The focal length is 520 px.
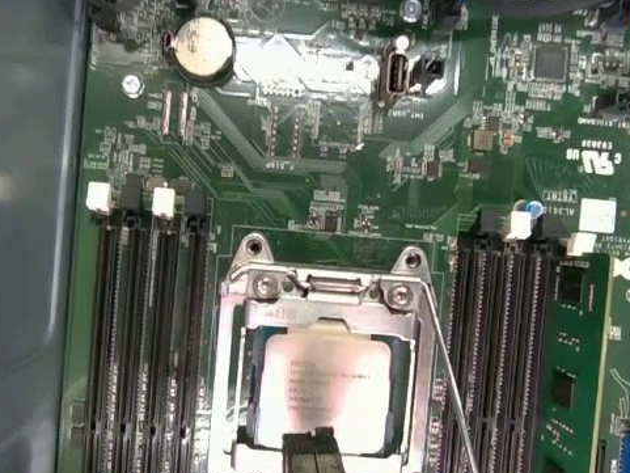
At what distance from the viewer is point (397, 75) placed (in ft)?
0.569

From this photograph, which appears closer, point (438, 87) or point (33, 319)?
point (33, 319)

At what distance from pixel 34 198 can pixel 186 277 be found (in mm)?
54

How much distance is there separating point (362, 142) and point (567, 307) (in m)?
0.088

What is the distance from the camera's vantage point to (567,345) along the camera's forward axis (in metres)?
0.173

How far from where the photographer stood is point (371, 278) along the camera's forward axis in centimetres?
17.9

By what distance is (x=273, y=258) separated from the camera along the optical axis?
0.591 ft

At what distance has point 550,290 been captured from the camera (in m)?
0.183

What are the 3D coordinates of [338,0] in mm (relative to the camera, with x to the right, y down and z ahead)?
(8, -83, 184)

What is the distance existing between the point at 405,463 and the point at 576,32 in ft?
0.543

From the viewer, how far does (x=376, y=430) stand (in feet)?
0.579

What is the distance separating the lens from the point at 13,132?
135 millimetres

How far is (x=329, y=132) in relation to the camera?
0.183 metres

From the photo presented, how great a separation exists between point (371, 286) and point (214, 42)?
0.098 m

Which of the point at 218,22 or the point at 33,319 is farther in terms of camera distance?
the point at 218,22

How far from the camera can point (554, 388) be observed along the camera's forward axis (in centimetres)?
17.6

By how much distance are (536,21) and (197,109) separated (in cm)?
12.5

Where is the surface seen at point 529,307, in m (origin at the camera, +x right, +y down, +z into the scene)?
(0.074, 0.025, 0.185)

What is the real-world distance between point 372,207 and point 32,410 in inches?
5.14

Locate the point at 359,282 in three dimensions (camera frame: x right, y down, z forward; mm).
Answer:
(15, 16, 178)
